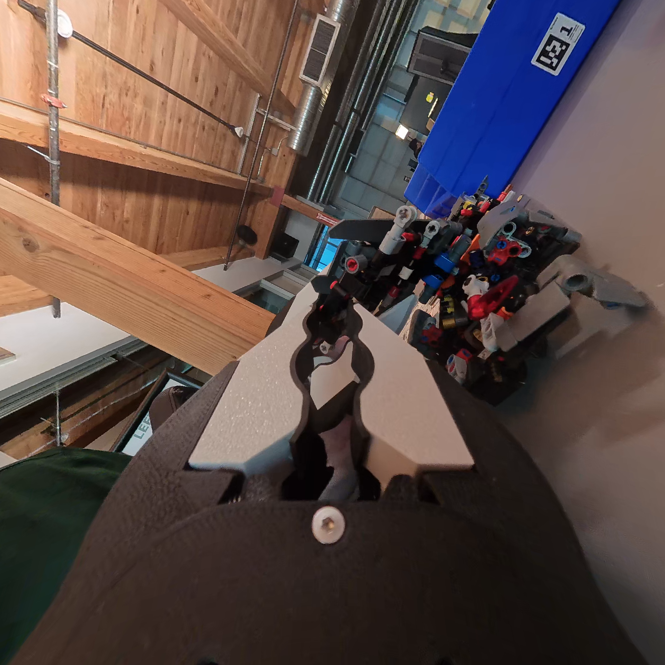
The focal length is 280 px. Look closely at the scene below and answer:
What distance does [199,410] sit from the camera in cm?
7.6

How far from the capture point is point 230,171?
4283 mm

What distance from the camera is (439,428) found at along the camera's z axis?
2.82 inches

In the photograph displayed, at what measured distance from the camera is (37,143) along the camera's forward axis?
1757mm

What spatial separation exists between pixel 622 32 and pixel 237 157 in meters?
5.036

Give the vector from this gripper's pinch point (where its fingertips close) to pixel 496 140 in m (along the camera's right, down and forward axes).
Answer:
(0.175, -0.191, 0.147)

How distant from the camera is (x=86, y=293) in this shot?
2.396 ft

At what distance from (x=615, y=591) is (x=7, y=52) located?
3.216 meters

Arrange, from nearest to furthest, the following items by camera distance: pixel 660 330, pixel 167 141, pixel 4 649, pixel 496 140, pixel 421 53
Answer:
1. pixel 660 330
2. pixel 4 649
3. pixel 496 140
4. pixel 421 53
5. pixel 167 141

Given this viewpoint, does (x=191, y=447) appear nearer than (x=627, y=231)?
Yes

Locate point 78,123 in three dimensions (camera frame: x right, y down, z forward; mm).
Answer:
(-2027, -1668, 2223)

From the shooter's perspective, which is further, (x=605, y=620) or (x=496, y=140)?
(x=496, y=140)

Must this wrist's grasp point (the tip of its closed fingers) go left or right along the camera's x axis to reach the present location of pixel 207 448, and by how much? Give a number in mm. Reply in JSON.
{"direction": "left", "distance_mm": 30}

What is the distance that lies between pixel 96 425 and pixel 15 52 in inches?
134.38

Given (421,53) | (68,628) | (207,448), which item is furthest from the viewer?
(421,53)

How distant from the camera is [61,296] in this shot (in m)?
0.750

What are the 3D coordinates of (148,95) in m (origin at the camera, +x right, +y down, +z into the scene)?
(-1.735, -2.235, 2.630)

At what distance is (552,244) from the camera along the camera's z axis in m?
0.163

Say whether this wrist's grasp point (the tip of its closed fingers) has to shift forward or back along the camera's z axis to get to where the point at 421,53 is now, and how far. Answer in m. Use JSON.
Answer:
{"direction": "forward", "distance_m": 1.105}

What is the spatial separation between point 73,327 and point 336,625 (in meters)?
2.993

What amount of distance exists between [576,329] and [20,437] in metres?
3.997

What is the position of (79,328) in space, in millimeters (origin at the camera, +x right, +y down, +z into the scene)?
(-2032, -29, 2238)

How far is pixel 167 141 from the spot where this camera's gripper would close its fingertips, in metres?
3.991

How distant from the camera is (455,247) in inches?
7.14

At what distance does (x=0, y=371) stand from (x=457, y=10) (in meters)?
7.886

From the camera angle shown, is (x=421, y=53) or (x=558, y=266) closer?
(x=558, y=266)

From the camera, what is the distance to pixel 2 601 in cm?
17.9
